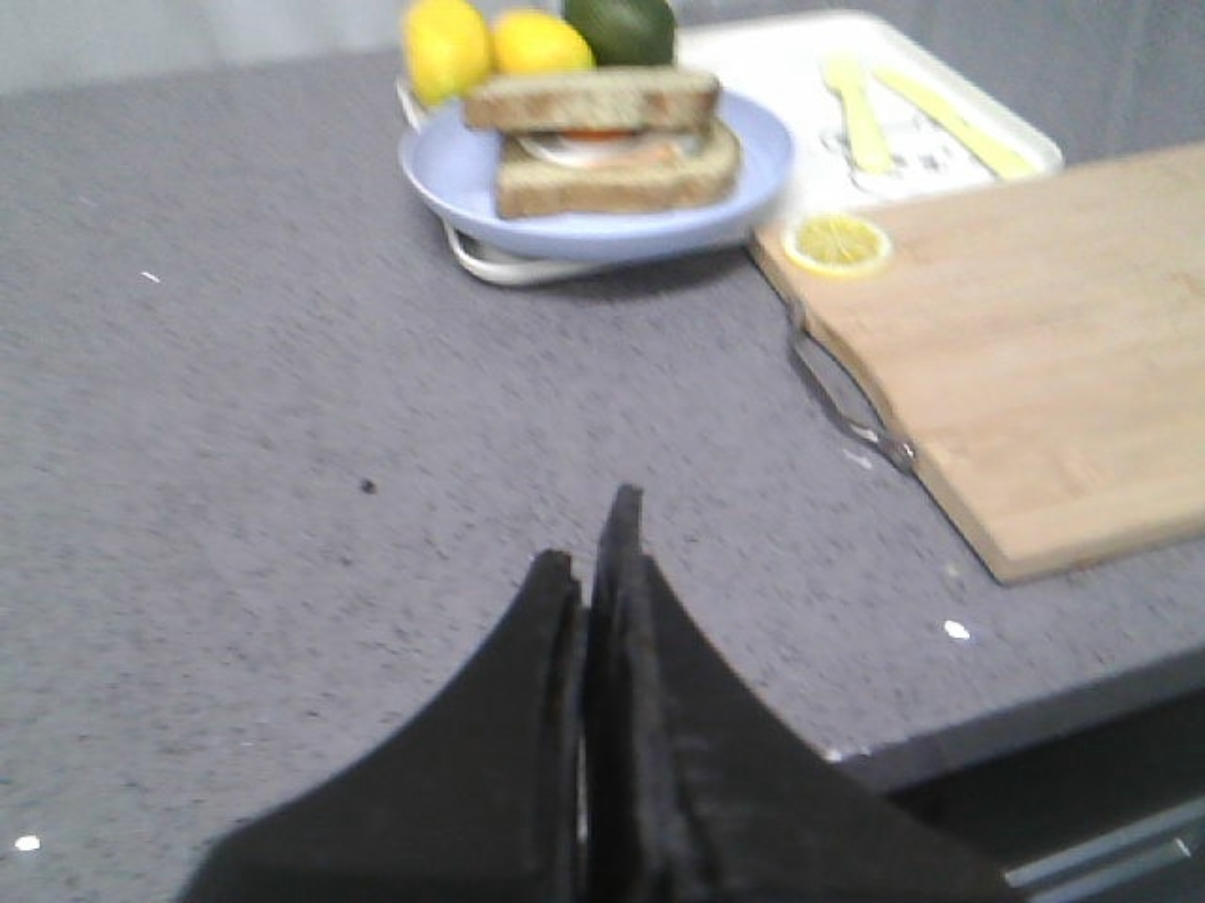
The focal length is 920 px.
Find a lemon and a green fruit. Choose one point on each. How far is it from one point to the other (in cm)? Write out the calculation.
Lemon: at (445, 32), depth ≈ 60.9 cm
Green fruit: at (629, 32), depth ≈ 63.6 cm
Difference across the image ≈ 12.2 cm
Depth difference = 63.6 - 60.9 = 2.7 cm
Total distance = sqrt(difference across the image^2 + depth difference^2) = sqrt(12.2^2 + 2.7^2) = 12.5 cm
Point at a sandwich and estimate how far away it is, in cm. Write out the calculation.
Position in the image: (612, 140)
Edge pixels: (502, 149), (731, 131)
Span in the image = sqrt((731 - 502)^2 + (149 - 131)^2) = 230 px
Real span ≈ 13.7 cm
Distance from the camera = focal length * real span / span in the image = 920 * 13.7 / 230 = 54.8 cm
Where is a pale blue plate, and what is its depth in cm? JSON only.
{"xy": [449, 160], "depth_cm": 55.4}
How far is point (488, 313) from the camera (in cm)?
48.3
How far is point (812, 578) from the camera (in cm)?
35.4
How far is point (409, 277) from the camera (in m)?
0.507
